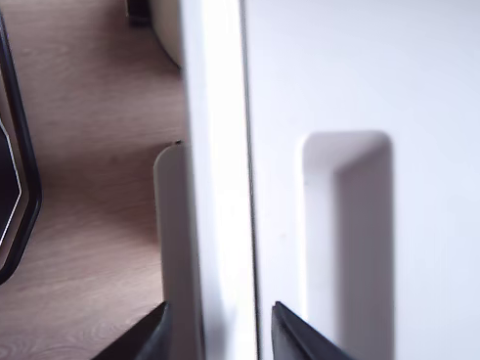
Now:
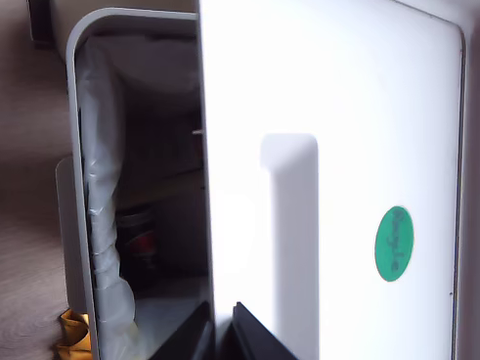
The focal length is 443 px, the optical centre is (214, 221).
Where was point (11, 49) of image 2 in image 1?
[105, 27]
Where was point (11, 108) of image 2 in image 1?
[102, 91]
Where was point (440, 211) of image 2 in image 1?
out of view
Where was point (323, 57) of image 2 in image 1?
out of view
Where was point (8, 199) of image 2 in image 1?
[95, 190]
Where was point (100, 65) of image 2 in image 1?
out of view
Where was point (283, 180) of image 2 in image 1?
moved
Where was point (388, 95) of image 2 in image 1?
out of view
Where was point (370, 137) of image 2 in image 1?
out of view
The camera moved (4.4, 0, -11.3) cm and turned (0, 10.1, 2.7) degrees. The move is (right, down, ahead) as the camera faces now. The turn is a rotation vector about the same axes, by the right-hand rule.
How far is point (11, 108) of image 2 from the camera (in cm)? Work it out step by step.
Match in image 1: (102, 91)
Lens distortion: small
Corrected for the turn = (102, 91) rotated by (0, -10.1, -2.7) degrees = (8, 90)
Disparity in y = 90 - 108 = -18 px
Pixels from centre = 90 - 221 = -131 px
Depth = (focal length * move down - pixels from centre * move ahead) / disparity = (443 * 0 - (-131) * (-11.3)) / (-18) = (0 - 1480.3) / (-18) = -1480.3 / (-18) = 82.2 cm
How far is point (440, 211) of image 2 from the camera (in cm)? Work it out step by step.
Match in image 1: out of view, so can't triangulate
Estimated depth ≈ 23.7 cm
